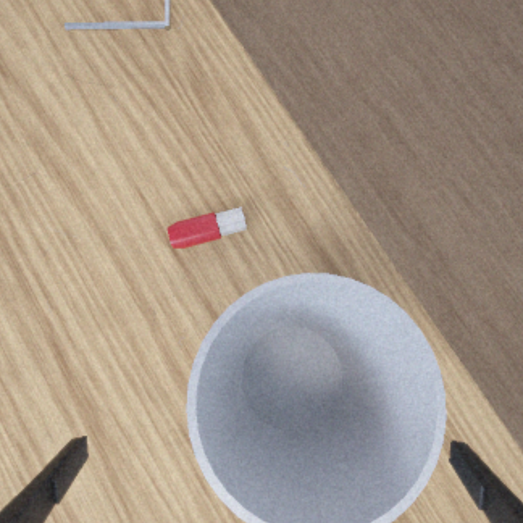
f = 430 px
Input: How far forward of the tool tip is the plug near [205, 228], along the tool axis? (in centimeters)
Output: approx. 13.8 cm
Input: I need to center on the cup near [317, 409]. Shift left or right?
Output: right
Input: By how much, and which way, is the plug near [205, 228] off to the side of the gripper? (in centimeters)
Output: left: 3.5 cm
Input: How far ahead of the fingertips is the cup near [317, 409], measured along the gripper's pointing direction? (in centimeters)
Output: approx. 11.1 cm
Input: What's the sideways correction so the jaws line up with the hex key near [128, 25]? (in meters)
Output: left: 0.088 m
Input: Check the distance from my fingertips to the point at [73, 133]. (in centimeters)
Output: approx. 22.4 cm
